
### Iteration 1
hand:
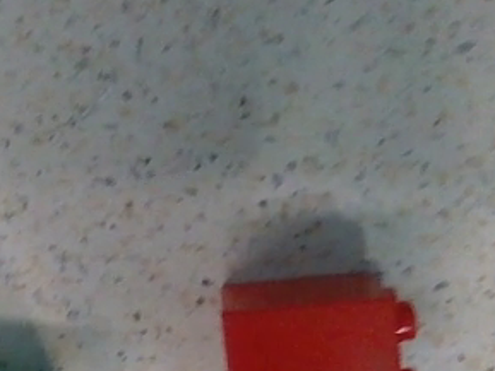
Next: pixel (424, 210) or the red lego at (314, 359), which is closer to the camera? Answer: The red lego at (314, 359)
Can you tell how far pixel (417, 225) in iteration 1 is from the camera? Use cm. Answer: Approx. 18.0 centimetres
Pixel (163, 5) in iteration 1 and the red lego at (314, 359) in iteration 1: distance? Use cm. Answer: Approx. 9.4 centimetres

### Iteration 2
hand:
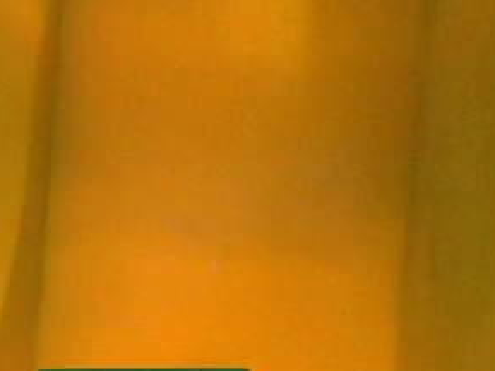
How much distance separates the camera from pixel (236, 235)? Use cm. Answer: Approx. 18.4 centimetres

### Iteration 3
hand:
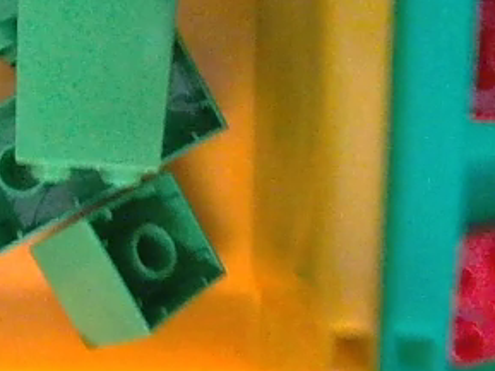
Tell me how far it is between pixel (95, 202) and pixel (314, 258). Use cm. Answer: Approx. 6.3 centimetres
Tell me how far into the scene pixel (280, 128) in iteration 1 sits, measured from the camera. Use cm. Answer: Approx. 17.7 centimetres
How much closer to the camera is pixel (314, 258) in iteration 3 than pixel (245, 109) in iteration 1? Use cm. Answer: 5.7 centimetres
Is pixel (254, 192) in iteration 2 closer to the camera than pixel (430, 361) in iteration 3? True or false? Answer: False
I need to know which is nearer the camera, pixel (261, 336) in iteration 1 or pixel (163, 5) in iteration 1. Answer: Pixel (261, 336) in iteration 1
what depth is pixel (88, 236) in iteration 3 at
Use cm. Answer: Approx. 15.3 centimetres
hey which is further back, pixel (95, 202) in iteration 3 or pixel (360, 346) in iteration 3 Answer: Pixel (95, 202) in iteration 3
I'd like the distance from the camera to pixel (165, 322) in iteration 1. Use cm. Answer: Approx. 18.0 centimetres
